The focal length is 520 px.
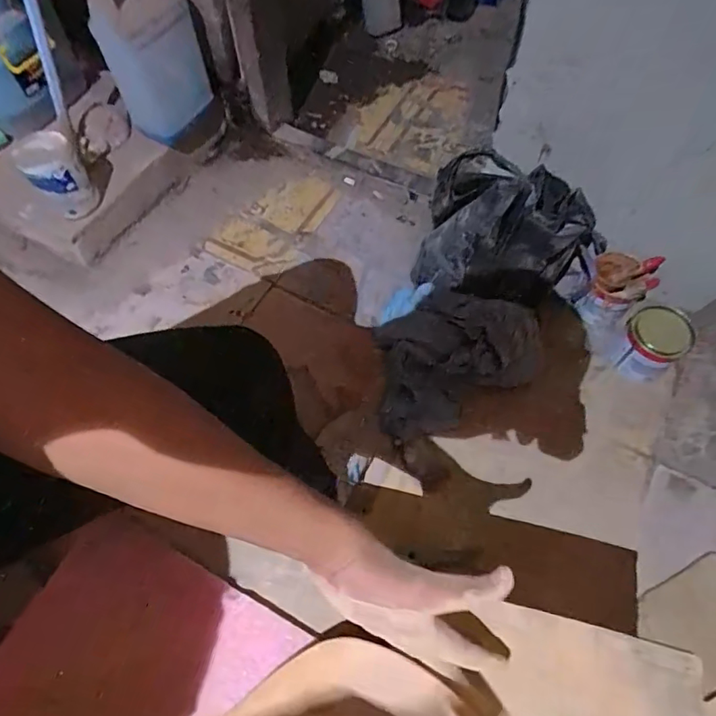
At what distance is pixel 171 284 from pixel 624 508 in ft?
3.21

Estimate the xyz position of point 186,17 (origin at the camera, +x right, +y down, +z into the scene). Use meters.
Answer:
(-0.340, -0.676, 1.024)

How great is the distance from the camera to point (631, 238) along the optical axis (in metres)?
1.02

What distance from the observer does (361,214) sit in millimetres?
1217

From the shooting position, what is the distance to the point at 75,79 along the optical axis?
1161mm

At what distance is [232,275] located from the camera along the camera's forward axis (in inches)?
44.20

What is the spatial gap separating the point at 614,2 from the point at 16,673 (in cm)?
91.6

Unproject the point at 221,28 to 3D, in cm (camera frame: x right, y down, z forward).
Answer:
(-27.7, -66.7, 104.4)

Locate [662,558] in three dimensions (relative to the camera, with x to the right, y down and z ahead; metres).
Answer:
(0.485, 0.318, 0.819)

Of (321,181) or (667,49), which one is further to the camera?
(321,181)

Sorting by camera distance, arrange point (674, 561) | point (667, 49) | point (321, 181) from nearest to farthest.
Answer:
point (667, 49)
point (674, 561)
point (321, 181)

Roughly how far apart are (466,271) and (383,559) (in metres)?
0.69

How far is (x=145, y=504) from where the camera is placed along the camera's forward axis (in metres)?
0.33

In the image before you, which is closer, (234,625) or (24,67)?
(234,625)

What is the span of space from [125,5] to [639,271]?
112.7cm

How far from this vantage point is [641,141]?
85.8 cm

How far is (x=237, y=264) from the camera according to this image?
44.93 inches

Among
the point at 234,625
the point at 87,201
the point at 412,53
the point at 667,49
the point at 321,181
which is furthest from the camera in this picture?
the point at 412,53

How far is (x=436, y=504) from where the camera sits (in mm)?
886

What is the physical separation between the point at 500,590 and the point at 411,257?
84.9 cm

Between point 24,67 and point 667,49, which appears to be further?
point 24,67

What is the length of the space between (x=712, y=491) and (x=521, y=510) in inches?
12.61

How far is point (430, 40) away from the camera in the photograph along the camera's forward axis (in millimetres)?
1339
